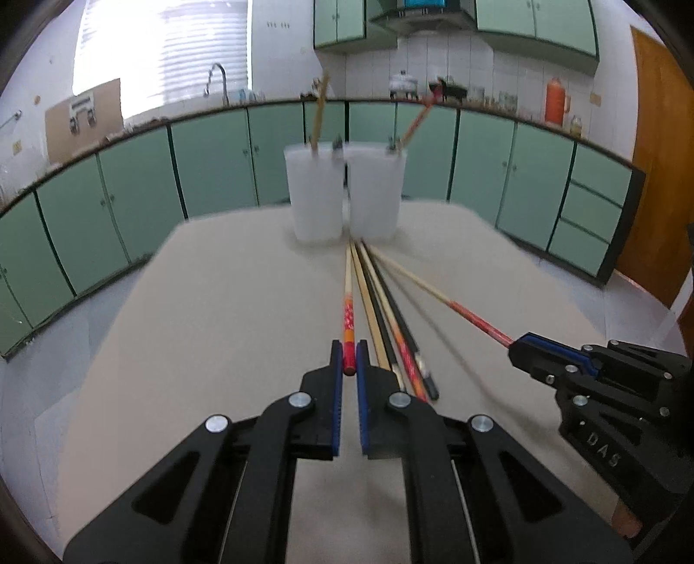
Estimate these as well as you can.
Prompt: If the only one of the white holder cup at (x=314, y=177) and the tap left unmoved is the one nearest the lens, is the white holder cup left unmoved?
Response: yes

Prompt: With x increasing rightward, is the step dx from the image centre to the tap positive?
Response: no

Prompt: Numbering them 1 and 2 from the right in this photo, which gets number 1, the white holder cup or the tap?
Response: the white holder cup

Prompt: In a camera frame with z pointing forward, is the z-offset from the tap to the white holder cup negative or positive?
Response: negative

